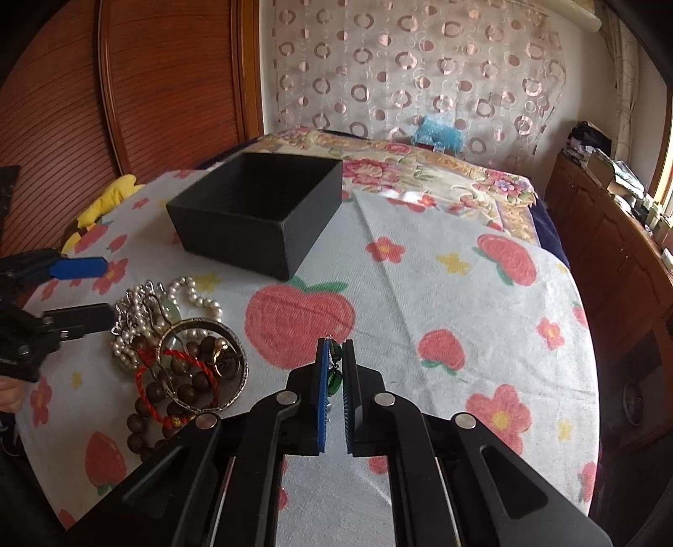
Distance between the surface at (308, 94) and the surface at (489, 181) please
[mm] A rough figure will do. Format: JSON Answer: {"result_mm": 1600}
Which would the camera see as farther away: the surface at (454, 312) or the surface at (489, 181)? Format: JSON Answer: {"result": "surface at (489, 181)"}
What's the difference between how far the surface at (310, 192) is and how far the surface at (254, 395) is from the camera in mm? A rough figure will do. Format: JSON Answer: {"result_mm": 49}
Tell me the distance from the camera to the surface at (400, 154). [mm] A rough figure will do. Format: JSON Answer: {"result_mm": 1138}
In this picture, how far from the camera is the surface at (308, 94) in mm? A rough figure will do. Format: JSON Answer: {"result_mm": 1712}
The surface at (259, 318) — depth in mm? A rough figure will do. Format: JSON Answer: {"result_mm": 182}
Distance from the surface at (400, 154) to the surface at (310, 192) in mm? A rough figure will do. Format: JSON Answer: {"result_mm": 1155}
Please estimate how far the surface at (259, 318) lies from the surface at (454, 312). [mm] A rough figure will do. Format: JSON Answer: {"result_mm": 149}
